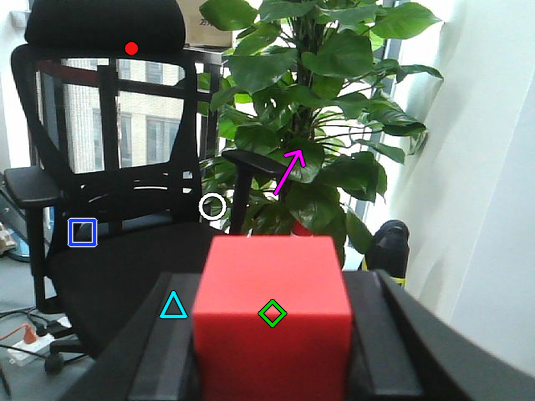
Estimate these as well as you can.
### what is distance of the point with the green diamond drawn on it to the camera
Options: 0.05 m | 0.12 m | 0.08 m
0.08 m

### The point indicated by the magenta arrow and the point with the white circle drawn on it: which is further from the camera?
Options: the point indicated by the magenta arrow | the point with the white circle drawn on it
the point with the white circle drawn on it

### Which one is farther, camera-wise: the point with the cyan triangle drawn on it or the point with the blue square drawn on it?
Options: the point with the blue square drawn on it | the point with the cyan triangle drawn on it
the point with the blue square drawn on it

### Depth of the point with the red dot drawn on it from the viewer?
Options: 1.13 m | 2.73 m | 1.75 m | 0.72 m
1.13 m

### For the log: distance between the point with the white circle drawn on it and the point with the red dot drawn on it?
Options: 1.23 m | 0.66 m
0.66 m

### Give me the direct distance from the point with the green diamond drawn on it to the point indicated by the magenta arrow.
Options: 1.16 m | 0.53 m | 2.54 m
1.16 m

